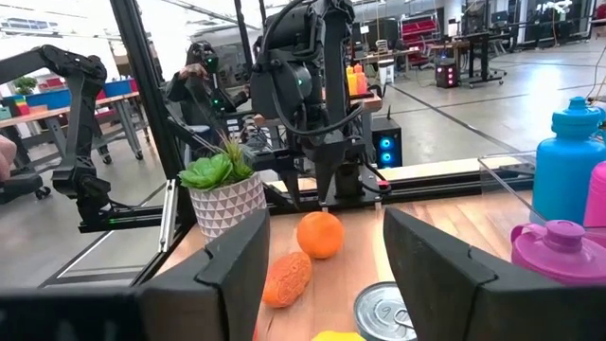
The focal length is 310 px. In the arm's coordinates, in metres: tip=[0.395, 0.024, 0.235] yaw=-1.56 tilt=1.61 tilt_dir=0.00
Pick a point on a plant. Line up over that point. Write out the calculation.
Plant: at (222, 193)
Where the gripper would land: below the picture
Gap right in the picture ≈ -0.164 m
Gap up in the picture ≈ 0.376 m
Picture right, in the arm's axes = (cos(yaw), sin(yaw)) = (cos(-1.56), sin(-1.56)) = (0.011, -1.000)
Picture up, in the arm's axes = (-sin(yaw), cos(yaw)) = (1.000, 0.011)
Move = gap right * picture right + gap up * picture up = -0.164 * (0.011, -1.000) + 0.376 * (1.000, 0.011) = (0.374, 0.168) m
New position = tip + move = (0.395, 0.024) + (0.374, 0.168) = (0.769, 0.192) m
Distance to move = sqrt(0.374^2 + 0.168^2) = 0.410 m
Lined up already (within 0.02 m)? 0.410 >= 0.02, so no
